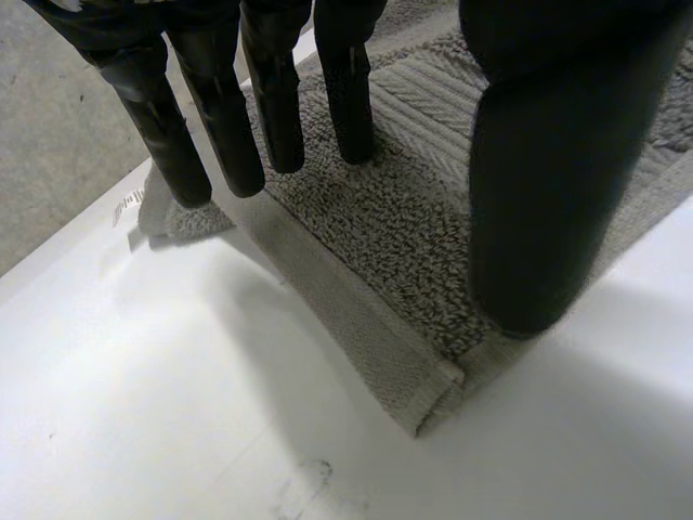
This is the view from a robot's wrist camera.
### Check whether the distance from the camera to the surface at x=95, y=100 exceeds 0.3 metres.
yes

